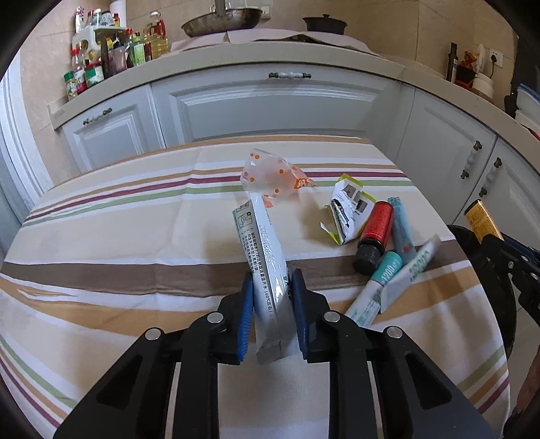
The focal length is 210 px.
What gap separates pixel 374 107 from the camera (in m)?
0.56

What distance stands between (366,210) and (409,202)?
93 millimetres

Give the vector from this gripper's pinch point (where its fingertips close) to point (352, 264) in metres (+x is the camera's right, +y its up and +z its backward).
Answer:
(0.063, 0.005, -0.022)

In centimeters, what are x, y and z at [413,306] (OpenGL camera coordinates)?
(10.7, -6.1, -12.3)

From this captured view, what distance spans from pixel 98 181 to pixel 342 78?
26.02 inches

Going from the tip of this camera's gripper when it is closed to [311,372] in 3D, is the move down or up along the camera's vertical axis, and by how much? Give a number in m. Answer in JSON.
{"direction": "down", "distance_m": 0.053}

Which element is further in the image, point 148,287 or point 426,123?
point 426,123

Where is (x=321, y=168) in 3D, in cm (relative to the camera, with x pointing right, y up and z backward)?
(6.1, 7.3, -24.8)

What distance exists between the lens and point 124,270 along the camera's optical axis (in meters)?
0.14

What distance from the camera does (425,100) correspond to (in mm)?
421

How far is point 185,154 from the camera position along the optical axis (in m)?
0.28

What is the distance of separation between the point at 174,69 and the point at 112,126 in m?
0.26

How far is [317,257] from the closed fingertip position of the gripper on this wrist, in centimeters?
4.6

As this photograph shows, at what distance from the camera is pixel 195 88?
44.5 centimetres

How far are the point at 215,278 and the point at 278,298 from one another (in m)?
0.06

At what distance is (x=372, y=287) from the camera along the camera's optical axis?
12.6cm

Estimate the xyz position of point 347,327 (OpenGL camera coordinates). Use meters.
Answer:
(0.028, -0.038, -0.068)

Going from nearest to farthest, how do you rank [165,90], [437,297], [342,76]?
[437,297] → [165,90] → [342,76]

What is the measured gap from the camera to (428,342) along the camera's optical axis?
0.10 m

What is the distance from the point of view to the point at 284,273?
11.2 centimetres

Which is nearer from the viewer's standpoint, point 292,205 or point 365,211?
point 365,211

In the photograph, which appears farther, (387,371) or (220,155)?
(220,155)

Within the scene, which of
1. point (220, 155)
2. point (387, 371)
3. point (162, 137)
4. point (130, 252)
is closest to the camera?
point (387, 371)

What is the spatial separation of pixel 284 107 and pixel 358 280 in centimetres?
55.6

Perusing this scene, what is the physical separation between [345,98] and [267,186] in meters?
0.54

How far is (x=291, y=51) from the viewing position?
39.7cm

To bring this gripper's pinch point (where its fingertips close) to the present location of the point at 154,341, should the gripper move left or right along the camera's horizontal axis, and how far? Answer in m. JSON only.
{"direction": "left", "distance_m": 0.043}
